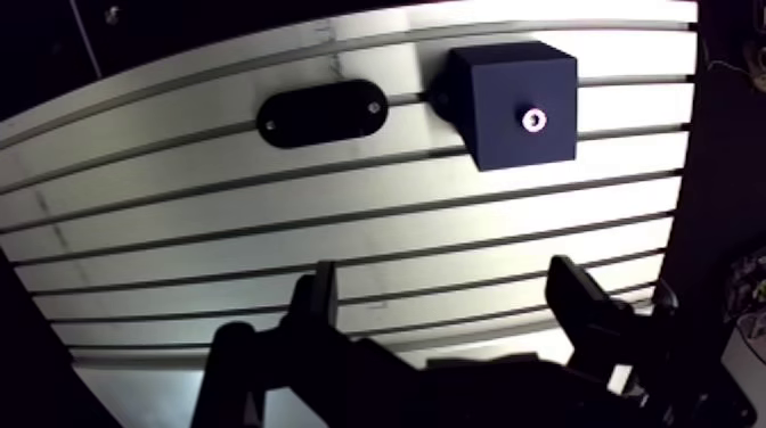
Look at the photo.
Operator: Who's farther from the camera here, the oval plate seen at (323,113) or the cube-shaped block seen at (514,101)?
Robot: the oval plate
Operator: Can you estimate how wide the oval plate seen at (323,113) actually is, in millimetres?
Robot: 45 millimetres
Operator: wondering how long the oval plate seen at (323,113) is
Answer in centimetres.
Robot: 10.5 centimetres
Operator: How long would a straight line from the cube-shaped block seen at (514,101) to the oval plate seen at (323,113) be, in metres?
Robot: 0.144 metres
